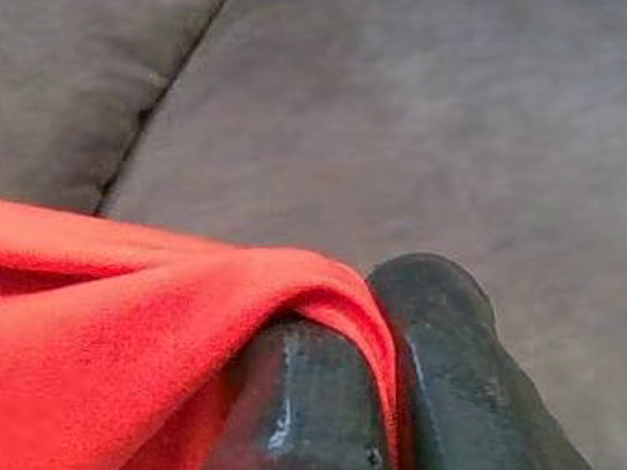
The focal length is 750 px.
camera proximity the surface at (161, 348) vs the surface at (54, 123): the surface at (161, 348)
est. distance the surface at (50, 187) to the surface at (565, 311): 0.267 m
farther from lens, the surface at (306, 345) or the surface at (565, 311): the surface at (565, 311)
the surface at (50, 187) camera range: 0.398 m
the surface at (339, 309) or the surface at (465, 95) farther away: the surface at (465, 95)
